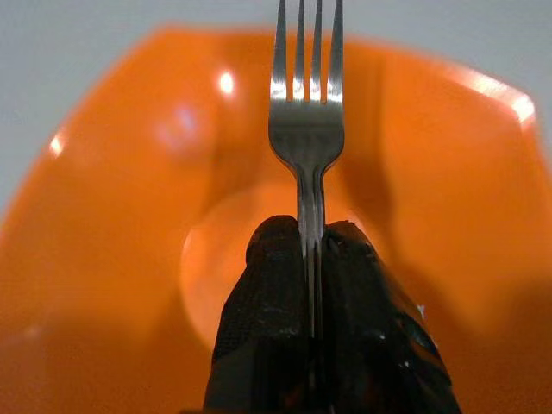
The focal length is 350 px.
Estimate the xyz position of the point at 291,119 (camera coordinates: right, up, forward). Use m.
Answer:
(0.004, 0.028, 0.112)

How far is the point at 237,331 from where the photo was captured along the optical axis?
60mm

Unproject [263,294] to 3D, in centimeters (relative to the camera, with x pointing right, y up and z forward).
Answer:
(-0.3, -1.6, 6.5)

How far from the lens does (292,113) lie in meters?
0.11

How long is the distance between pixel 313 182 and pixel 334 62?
0.04m

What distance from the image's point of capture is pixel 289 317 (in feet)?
0.20

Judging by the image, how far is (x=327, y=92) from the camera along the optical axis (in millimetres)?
114

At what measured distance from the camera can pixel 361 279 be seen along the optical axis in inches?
2.64

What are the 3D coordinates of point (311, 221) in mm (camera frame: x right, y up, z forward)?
(9, -4, 97)

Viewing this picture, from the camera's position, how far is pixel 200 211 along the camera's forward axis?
0.544 feet

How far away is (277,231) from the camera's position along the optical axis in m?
0.09

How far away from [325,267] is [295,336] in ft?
0.06

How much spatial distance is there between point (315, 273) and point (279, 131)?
0.154ft

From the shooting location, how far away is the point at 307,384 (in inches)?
2.47

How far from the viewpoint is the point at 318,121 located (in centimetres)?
11.1

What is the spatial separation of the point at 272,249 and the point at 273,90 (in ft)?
0.20

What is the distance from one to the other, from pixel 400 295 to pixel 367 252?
0.01 m
